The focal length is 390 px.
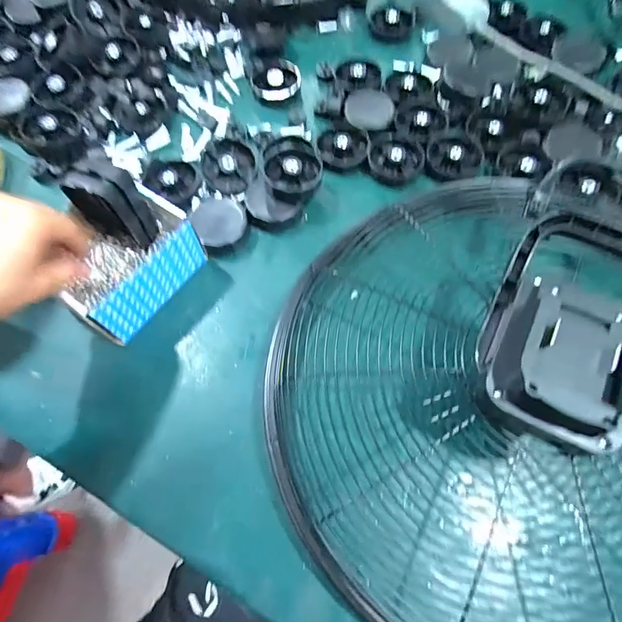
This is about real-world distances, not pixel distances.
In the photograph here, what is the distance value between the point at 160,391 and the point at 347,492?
20.1 cm

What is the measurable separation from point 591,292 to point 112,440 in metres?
0.42

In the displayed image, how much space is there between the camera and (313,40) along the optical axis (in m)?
0.60

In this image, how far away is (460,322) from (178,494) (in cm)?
30.3

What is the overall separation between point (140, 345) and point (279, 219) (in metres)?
0.20

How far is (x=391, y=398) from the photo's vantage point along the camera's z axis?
37.0 centimetres

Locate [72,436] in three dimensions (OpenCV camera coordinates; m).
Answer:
(-0.220, 0.116, 0.366)

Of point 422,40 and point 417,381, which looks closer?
point 417,381

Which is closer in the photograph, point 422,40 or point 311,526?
point 311,526

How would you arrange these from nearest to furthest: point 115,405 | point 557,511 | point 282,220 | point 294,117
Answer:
point 557,511 < point 115,405 < point 282,220 < point 294,117

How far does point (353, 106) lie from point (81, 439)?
0.49 meters

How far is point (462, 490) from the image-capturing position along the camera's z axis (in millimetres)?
346

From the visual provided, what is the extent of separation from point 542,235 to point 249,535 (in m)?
0.35

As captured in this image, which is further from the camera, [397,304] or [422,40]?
[422,40]

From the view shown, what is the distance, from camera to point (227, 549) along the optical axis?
1.078 ft

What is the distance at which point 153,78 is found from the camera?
1.797 ft

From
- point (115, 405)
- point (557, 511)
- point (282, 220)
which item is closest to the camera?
point (557, 511)

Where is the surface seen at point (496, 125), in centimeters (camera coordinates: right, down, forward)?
(23.1, -23.2, 49.2)

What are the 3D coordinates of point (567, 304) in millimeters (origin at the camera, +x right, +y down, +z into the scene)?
(188, -5, 289)

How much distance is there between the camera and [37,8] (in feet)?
1.85

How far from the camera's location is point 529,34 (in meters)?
0.56

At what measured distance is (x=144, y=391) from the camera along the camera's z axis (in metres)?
0.39

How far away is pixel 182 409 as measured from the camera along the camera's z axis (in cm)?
38.0
